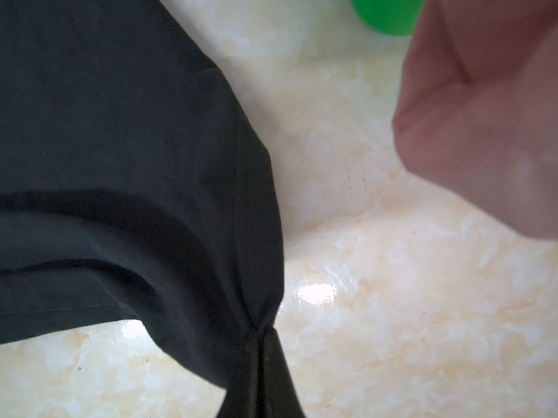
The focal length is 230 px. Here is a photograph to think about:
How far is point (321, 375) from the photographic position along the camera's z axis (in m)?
0.180

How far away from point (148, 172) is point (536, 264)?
27.0 centimetres

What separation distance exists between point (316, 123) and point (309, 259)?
8.7cm

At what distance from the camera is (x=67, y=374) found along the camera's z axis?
0.168 meters

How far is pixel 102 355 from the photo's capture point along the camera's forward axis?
6.59 inches

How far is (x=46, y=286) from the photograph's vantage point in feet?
0.484

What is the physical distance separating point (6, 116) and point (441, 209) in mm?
289

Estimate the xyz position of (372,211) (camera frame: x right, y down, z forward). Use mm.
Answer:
(63, 1, 167)

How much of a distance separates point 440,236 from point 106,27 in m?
0.248

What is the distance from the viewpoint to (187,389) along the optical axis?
6.89 inches

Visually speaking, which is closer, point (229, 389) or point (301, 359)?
point (229, 389)

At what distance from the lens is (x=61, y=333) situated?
0.163 metres

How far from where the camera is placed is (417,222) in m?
0.170

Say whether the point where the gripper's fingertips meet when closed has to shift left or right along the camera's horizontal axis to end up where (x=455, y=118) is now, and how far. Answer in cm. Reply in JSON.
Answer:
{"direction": "right", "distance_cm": 4.9}

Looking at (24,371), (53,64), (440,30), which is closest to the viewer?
(440,30)

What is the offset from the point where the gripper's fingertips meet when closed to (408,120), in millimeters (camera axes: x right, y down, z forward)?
(44, -73, -27)

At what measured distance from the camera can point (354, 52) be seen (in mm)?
153

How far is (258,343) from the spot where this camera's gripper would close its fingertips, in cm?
1.2

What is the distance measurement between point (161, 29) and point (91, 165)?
0.297 feet

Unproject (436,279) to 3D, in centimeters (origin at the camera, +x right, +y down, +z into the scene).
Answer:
(11.0, 4.7, 17.6)

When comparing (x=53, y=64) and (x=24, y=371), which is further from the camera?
(x=24, y=371)

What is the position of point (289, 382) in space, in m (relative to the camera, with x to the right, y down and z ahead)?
(0.003, 0.047, 0.068)

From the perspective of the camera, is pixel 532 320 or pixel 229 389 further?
pixel 532 320

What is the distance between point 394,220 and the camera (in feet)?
0.553

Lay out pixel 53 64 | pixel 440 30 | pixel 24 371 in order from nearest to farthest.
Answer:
pixel 440 30 → pixel 53 64 → pixel 24 371

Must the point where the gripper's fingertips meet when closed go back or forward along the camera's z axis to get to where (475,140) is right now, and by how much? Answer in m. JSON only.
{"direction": "back", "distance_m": 0.045}

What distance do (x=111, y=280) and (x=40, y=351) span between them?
0.299 ft
